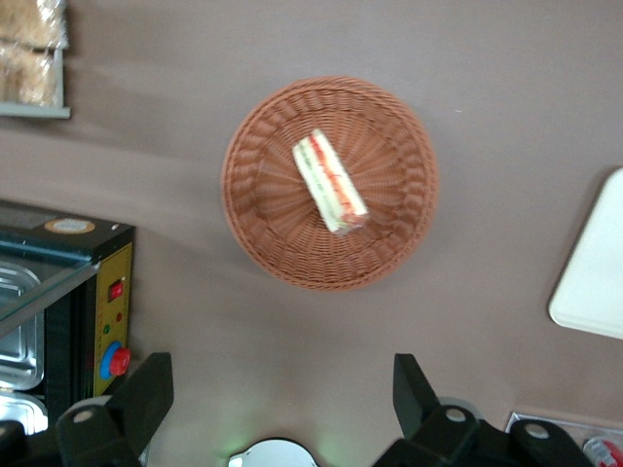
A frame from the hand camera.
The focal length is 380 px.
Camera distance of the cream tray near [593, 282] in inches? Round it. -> Approximately 23 inches.
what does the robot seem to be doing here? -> handling some wrapped food
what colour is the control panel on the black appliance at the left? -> yellow
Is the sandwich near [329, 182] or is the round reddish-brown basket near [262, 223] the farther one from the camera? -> The round reddish-brown basket.
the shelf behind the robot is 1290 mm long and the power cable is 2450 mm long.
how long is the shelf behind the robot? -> 1290 mm
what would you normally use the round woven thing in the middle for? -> it's normally used for holding or serving food.
